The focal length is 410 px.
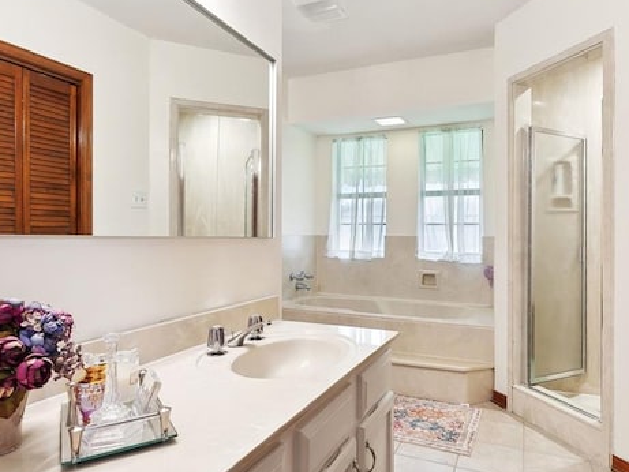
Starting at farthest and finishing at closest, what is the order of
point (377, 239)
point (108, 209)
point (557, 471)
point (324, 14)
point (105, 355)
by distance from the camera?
point (377, 239)
point (324, 14)
point (557, 471)
point (108, 209)
point (105, 355)

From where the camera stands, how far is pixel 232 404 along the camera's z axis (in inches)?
36.4

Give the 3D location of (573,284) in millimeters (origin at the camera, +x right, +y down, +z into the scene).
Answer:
(1849, 345, 2795)

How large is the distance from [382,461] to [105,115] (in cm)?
142

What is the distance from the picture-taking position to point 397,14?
8.97 feet

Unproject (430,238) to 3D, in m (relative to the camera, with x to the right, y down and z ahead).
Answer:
(1.10, 0.02, 3.84)

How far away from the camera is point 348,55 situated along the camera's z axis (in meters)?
3.37

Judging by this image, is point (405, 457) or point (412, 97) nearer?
point (405, 457)

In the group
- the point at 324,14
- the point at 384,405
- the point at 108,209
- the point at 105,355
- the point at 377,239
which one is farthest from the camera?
the point at 377,239

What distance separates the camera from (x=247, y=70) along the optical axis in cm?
177

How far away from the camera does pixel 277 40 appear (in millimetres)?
1961

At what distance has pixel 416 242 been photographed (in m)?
3.95

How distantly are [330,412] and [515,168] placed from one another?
2.21 m

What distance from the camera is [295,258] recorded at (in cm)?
421

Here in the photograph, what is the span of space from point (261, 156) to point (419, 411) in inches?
78.0

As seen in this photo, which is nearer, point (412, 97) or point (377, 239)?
point (412, 97)

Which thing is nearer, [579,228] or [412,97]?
[579,228]

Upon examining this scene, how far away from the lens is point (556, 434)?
7.44 ft

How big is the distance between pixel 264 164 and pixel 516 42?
1.90 metres

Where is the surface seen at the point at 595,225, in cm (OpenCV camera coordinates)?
(199, -7, 278)

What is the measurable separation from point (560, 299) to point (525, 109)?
1.34m

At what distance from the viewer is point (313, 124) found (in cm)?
399

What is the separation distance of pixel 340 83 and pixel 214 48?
7.60ft
